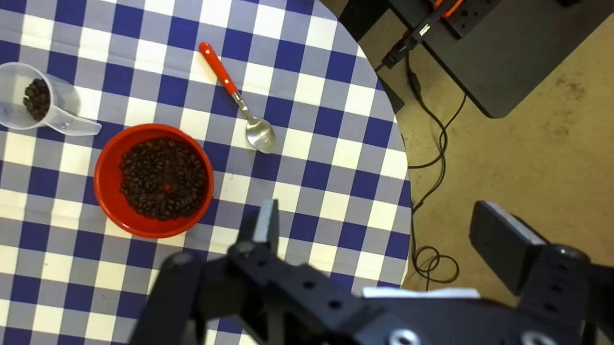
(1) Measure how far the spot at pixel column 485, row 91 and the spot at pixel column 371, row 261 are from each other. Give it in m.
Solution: 0.327 m.
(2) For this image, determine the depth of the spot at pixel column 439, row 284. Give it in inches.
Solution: 57.3 in.
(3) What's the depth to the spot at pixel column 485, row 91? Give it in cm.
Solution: 54.7 cm.
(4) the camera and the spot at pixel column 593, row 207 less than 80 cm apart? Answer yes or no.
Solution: No.
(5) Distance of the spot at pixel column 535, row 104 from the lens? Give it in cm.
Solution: 138.7 cm.
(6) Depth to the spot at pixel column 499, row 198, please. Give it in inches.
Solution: 56.2 in.
